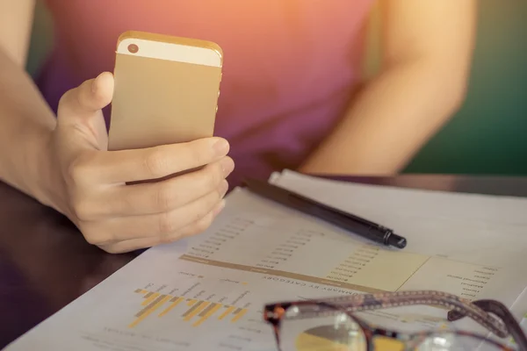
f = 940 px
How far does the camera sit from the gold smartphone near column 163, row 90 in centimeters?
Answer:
49.7 cm
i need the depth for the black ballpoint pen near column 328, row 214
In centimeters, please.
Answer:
54.6 cm
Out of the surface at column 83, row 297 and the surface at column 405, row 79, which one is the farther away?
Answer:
The surface at column 405, row 79
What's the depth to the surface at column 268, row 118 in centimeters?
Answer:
77.4 cm
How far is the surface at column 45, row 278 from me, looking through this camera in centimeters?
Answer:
48.3 cm
